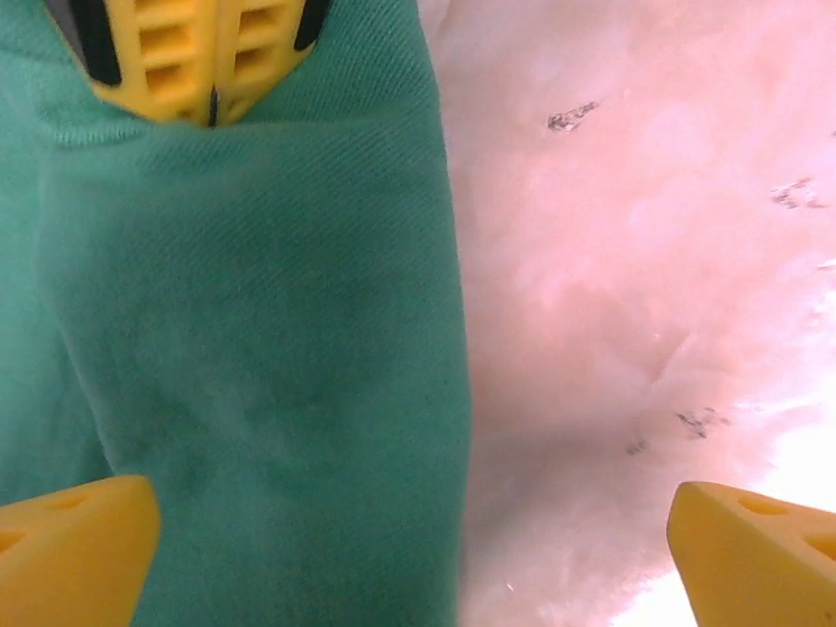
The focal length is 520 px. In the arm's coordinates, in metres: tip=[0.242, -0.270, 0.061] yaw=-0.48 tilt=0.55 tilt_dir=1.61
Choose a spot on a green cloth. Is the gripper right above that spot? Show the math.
Green cloth: pixel (323, 464)
Where the gripper would land: (449, 465)
Offset right in the picture ~ -0.027 m
Offset up in the picture ~ 0.000 m
Picture right, in the arm's axes = (cos(yaw), sin(yaw)) = (cos(-0.48), sin(-0.48)) = (0.887, -0.462)
Picture up, in the arm's axes = (-sin(yaw), cos(yaw)) = (0.462, 0.887)
Move = offset right * picture right + offset up * picture up = -0.027 * (0.887, -0.462) + 0.000 * (0.462, 0.887) = (-0.024, 0.012) m
Target = tip + move = (0.242, -0.270) + (-0.024, 0.012) = (0.218, -0.258) m
Distance to move = sqrt((-0.024)**2 + 0.012**2) = 0.027 m
Lined up (within 0.02 m)? 0.027 >= 0.02, so no
